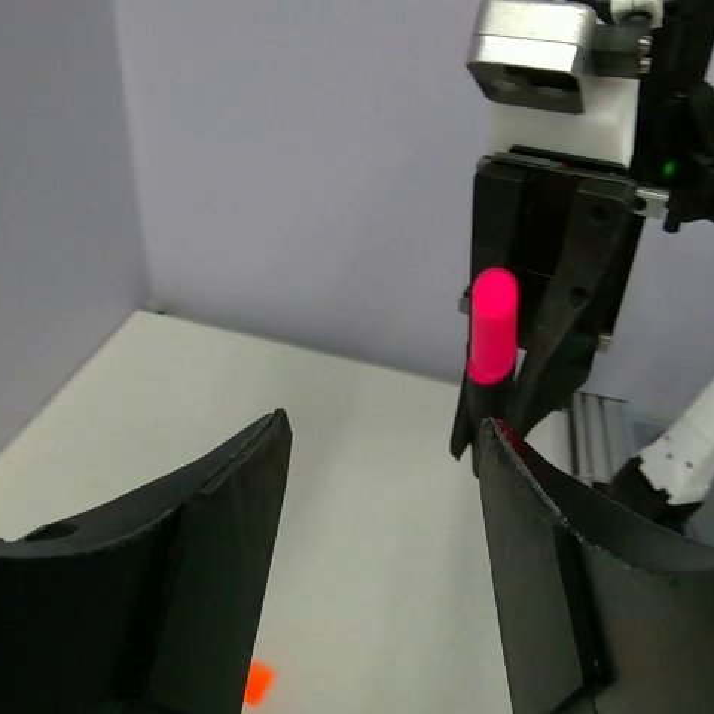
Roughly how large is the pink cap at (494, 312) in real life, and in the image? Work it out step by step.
Physical span: about 4.3 cm
Endpoints: (491, 383), (496, 269)
Span in the image = sqrt((496 - 491)^2 + (383 - 269)^2) = 114 px
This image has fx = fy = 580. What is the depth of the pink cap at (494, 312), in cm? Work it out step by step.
Depth = focal length * physical span / span in the image = 580 * 4.3 / 114 = 21.9 cm
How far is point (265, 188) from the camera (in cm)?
82.2
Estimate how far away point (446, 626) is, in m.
0.620
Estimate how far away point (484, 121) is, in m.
0.717
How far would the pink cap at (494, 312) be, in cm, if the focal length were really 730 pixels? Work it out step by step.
Depth = focal length * physical span / span in the image = 730 * 4.3 / 114 = 27.5 cm
